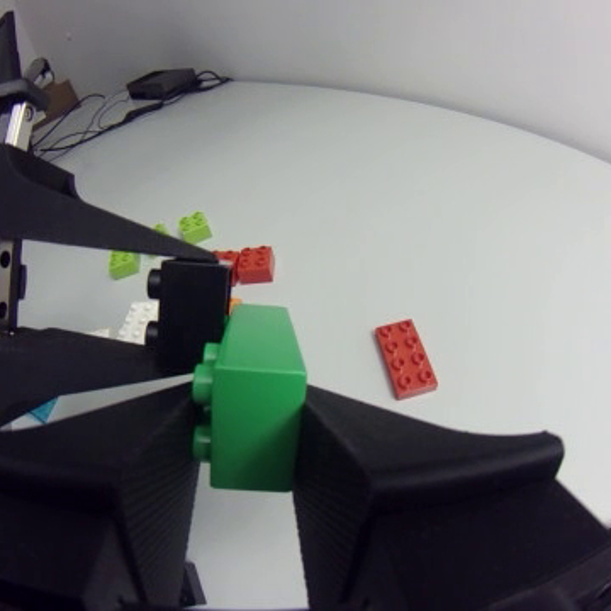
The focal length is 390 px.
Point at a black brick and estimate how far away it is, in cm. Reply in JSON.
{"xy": [189, 314], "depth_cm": 10.6}
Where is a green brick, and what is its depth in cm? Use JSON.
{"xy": [252, 399], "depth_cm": 7.7}
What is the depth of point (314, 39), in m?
0.677
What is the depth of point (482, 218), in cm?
36.0
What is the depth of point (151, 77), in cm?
102.4
